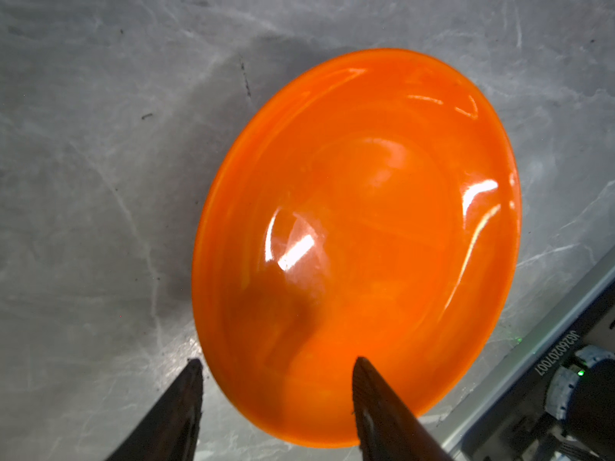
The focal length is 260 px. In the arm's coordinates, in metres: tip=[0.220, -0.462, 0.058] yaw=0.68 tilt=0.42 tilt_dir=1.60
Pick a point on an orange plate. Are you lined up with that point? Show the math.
Orange plate: at (356, 252)
Where the gripper would land: (266, 348)
Error right in the picture ~ 0.046 m
Error up in the picture ~ 0.035 m
Picture right, in the arm's axes = (cos(yaw), sin(yaw)) = (cos(0.68), sin(0.68)) = (0.778, 0.629)
Picture up, in the arm's axes = (-sin(yaw), cos(yaw)) = (-0.629, 0.778)
Move = error right * picture right + error up * picture up = 0.046 * (0.778, 0.629) + 0.035 * (-0.629, 0.778) = (0.014, 0.056) m
Goal = tip + move = (0.220, -0.462) + (0.014, 0.056) = (0.234, -0.406) m
Distance to move = sqrt(0.014**2 + 0.056**2) = 0.058 m
Lined up (within 0.02 m)? 0.058 >= 0.02, so no
